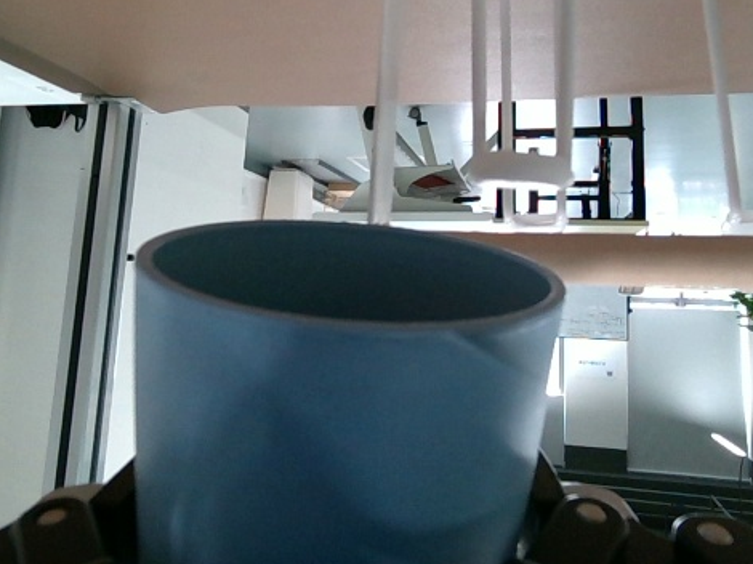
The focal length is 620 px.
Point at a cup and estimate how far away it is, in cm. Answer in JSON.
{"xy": [342, 378], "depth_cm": 9.0}
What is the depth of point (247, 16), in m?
0.406
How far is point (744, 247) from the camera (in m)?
0.147
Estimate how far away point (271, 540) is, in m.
0.097
